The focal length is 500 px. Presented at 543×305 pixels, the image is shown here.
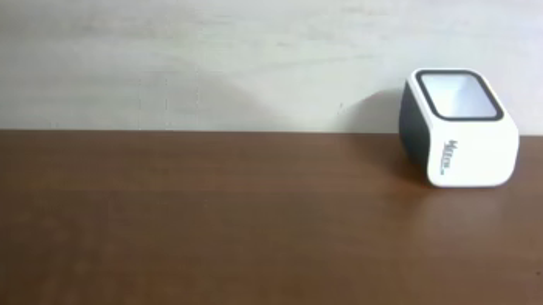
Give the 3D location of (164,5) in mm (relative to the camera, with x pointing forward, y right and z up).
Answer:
(569, -121, 164)

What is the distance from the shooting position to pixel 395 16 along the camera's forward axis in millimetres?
596

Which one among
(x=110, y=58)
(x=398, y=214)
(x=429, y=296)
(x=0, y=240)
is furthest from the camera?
(x=110, y=58)

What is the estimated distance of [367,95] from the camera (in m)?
0.632

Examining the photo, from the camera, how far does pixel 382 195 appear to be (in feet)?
1.656

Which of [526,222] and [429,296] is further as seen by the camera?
[526,222]

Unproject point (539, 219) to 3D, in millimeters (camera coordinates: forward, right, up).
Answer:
(482, 245, -62)

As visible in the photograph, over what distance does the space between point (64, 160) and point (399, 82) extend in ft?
1.320

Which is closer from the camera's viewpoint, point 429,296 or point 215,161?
point 429,296

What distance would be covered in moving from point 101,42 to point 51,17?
60 millimetres

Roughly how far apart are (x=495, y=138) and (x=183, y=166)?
314 millimetres

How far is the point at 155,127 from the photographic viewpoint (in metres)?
0.627

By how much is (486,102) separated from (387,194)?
0.471 ft

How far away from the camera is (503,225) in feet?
1.533

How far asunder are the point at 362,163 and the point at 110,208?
27.6 centimetres

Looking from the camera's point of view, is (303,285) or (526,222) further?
(526,222)

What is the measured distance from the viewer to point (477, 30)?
61.0 centimetres

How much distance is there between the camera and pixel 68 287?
0.355 m

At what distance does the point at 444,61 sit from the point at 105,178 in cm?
41.3

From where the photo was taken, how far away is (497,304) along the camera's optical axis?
371 mm

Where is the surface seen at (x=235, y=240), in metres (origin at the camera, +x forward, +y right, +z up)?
(0.421, -0.031, -0.075)

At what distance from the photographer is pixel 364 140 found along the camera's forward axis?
625 millimetres

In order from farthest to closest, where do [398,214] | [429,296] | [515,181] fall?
1. [515,181]
2. [398,214]
3. [429,296]
